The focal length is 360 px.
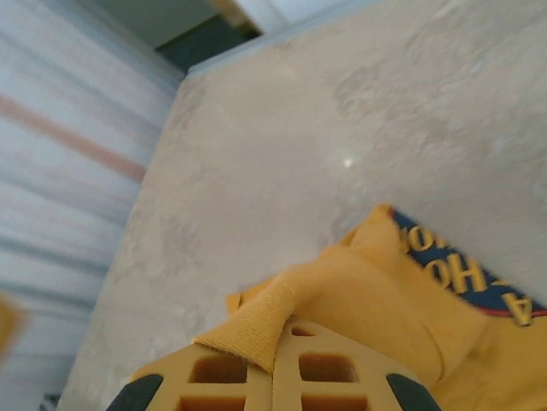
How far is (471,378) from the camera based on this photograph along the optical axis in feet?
0.79

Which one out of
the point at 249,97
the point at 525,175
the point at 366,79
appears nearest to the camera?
the point at 525,175

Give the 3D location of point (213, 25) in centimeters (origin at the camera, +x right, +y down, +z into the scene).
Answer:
(-46.7, -140.3, 276.8)

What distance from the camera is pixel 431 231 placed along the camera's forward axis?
33.2cm

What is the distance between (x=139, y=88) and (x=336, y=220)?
24.77 inches

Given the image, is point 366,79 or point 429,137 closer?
point 429,137

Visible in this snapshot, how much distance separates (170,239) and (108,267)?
0.26m

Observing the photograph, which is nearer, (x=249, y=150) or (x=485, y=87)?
(x=485, y=87)

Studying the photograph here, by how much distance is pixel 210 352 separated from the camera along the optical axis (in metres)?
0.07

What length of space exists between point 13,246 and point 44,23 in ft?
1.38

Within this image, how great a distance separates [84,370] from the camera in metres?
0.62

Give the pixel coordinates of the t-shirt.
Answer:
[393, 306]

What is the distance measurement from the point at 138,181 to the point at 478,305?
732 millimetres

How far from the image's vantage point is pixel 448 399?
0.24 m

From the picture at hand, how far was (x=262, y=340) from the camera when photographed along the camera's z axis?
7.5 centimetres

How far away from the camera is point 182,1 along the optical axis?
2705mm

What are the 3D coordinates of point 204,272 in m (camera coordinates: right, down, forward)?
(-0.100, 0.096, 0.517)

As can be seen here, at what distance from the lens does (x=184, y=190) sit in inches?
25.14
